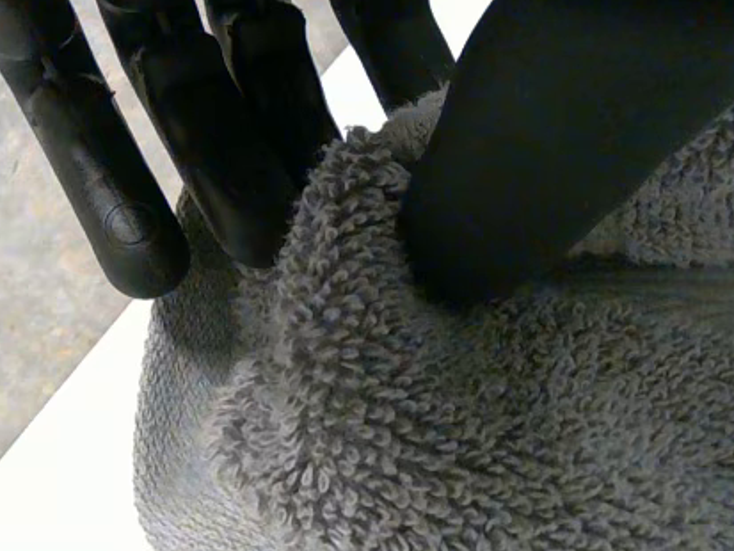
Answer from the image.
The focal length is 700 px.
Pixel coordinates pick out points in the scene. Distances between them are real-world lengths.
Pixel (x=207, y=70) lies at a distance from pixel (x=352, y=93) of about nineteen inches.
The camera sees pixel (x=203, y=57) at a depth of five inches.
The actual distance between pixel (x=150, y=50) and pixel (x=66, y=327) is close to twenty-two inches.
Behind pixel (x=207, y=70), at a greater camera distance, sits pixel (x=352, y=93), by eighteen inches.
The distance between the lens and pixel (x=276, y=95) is five inches.
The camera is separated from pixel (x=66, y=327) by twenty-five inches.
The segment joining pixel (x=276, y=95) and pixel (x=135, y=36) has a length of one inch.
The image puts pixel (x=150, y=50) at a depth of five inches.
